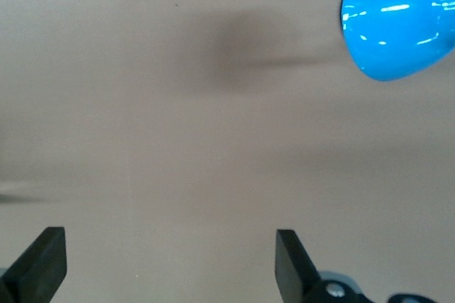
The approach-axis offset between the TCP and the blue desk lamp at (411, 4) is 11.6 centimetres.
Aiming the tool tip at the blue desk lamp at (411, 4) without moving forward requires 17.3 centimetres to the right and 12.4 centimetres up.
